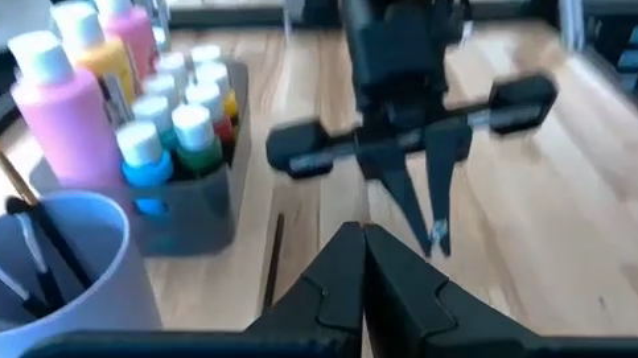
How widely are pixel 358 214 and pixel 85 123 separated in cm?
22.0

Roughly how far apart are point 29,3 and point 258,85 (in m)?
4.210

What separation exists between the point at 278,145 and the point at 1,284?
16.2cm

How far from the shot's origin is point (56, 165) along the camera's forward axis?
0.964ft

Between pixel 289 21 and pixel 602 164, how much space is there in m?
0.496

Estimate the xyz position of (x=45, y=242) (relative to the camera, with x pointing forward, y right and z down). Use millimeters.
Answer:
(209, -134, 31)

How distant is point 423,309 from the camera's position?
0.064 metres

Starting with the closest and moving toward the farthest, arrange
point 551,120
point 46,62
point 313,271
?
point 313,271 → point 46,62 → point 551,120

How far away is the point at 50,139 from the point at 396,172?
0.740 feet

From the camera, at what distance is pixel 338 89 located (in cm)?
55.0

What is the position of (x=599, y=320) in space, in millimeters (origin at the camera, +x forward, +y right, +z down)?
(285, 189, 96)

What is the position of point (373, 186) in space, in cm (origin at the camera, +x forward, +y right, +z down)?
(40.0, 5.1, 0.7)

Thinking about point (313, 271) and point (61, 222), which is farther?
point (61, 222)

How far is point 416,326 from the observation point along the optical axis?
2.41 inches

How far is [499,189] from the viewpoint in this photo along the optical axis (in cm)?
39.0

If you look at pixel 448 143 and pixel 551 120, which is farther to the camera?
pixel 551 120

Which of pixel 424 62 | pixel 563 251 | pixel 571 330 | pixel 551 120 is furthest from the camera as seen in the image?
pixel 551 120

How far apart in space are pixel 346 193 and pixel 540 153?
0.206m

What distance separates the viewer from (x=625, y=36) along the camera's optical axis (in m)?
0.695

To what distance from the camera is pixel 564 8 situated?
0.630 meters

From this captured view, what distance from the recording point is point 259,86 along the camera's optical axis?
0.560m

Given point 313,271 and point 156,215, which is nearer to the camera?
point 313,271

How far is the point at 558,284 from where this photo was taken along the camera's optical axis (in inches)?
12.17
